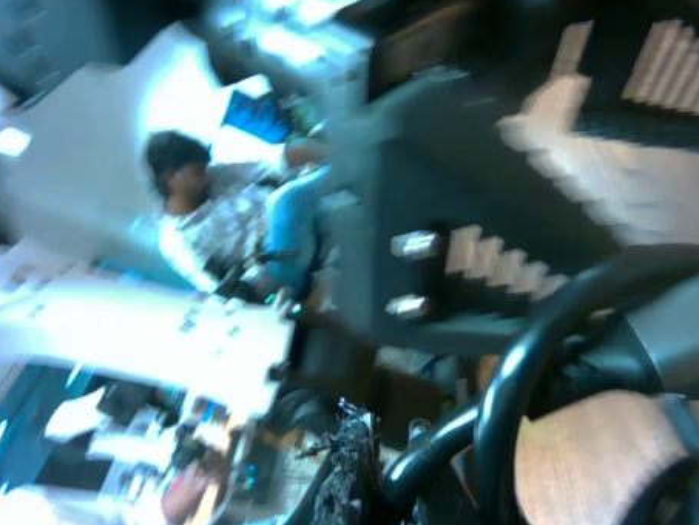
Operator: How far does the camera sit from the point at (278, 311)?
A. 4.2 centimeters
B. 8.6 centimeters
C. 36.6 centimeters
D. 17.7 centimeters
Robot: C
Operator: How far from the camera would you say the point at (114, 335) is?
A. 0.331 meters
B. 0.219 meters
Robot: A
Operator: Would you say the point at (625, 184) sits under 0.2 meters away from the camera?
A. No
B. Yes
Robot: A
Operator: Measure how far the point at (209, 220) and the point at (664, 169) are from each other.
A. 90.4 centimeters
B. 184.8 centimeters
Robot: B
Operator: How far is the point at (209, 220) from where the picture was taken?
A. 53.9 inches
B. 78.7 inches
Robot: B
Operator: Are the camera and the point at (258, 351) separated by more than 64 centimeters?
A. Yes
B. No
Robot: B
